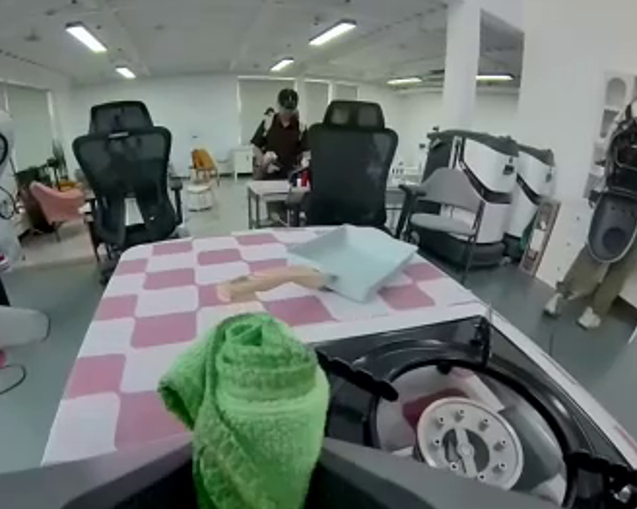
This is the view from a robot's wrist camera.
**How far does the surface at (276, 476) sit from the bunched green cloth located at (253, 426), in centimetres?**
1.7 centimetres

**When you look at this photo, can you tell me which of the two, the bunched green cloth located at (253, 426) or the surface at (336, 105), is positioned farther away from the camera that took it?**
the surface at (336, 105)

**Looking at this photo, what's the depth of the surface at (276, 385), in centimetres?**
7.1 centimetres

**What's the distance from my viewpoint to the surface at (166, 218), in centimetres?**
158.3 centimetres

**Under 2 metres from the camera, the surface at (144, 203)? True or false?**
true

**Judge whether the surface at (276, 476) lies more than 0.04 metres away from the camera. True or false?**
true

